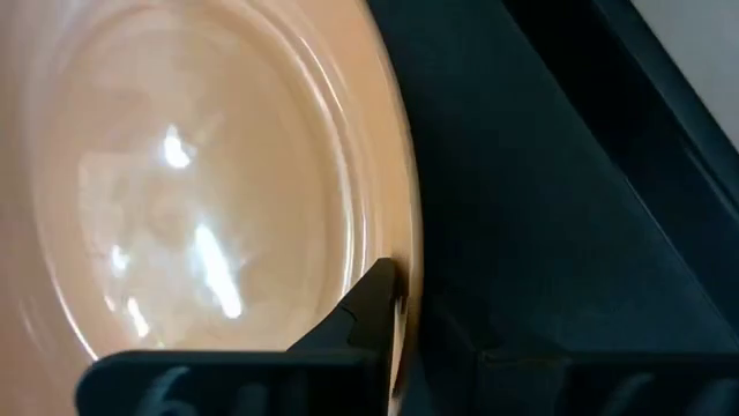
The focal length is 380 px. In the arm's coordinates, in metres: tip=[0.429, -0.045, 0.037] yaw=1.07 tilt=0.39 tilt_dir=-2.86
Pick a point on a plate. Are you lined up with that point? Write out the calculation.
Plate: at (209, 179)
Spot straight below the gripper: (427, 252)
Gap right in the image ≈ -0.081 m
Gap up in the image ≈ 0.029 m
Image right, in the arm's axes = (cos(yaw), sin(yaw)) = (cos(1.07), sin(1.07)) = (0.480, 0.877)
Image up, in the arm's axes = (-sin(yaw), cos(yaw)) = (-0.877, 0.480)
Move = gap right × image right + gap up × image up = -0.081 × (0.480, 0.877) + 0.029 × (-0.877, 0.480) = (-0.064, -0.057) m
Goal = tip + move = (0.429, -0.045) + (-0.064, -0.057) = (0.365, -0.102) m
Length of the move = √((-0.064)² + (-0.057)²) = 0.086 m
Lined up (within 0.02 m)? 0.086 ≥ 0.02, so no
